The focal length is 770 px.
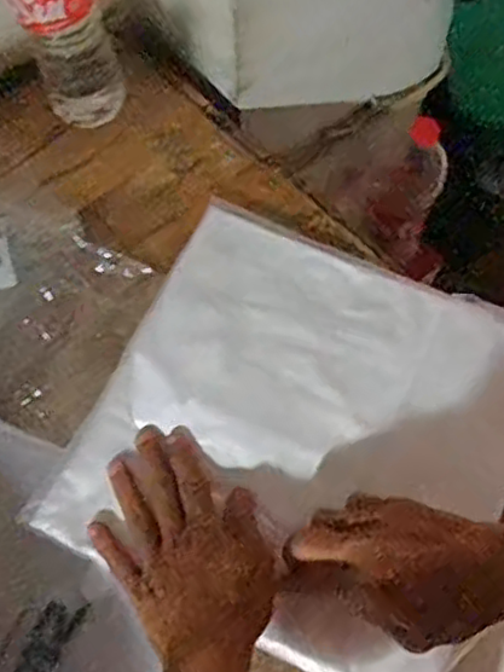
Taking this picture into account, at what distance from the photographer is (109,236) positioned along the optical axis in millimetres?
656

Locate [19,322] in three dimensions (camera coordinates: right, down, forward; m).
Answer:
(-0.176, -0.011, 0.591)

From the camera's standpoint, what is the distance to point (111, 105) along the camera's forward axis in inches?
27.36

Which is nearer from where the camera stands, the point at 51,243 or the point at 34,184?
the point at 51,243

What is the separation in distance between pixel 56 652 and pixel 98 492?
0.336ft

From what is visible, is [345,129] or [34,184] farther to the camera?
[345,129]

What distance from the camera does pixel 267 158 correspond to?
0.679 meters

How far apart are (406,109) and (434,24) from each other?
100 mm

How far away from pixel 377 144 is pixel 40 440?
1.792ft

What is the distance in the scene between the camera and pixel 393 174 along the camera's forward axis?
91.7 cm

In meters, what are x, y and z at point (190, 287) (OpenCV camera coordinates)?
(-0.048, -0.038, 0.594)

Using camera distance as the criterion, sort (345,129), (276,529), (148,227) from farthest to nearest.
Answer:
(345,129), (148,227), (276,529)

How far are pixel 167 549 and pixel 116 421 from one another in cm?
10.4

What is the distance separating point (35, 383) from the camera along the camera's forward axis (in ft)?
1.894

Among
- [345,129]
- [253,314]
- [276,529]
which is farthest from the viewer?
[345,129]

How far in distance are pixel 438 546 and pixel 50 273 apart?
1.151 feet

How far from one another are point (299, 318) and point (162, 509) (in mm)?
172

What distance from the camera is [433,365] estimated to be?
22.00 inches

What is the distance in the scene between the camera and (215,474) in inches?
21.16

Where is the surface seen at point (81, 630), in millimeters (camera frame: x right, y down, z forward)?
(-111, 192, 515)

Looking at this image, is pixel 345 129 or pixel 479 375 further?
pixel 345 129

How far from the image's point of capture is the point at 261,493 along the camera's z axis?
53.3 centimetres

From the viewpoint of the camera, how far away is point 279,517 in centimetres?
52.7
